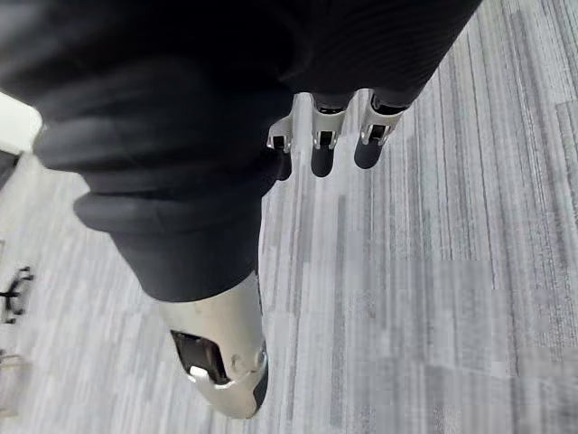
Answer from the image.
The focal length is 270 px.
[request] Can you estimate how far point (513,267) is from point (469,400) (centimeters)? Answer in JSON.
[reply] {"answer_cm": 25.0}
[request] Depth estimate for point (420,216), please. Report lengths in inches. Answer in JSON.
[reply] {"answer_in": 23.8}
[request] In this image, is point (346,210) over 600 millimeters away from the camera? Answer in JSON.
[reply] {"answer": true}
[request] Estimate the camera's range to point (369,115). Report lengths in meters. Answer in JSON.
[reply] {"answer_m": 0.127}
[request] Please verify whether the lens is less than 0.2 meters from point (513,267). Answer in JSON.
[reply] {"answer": false}
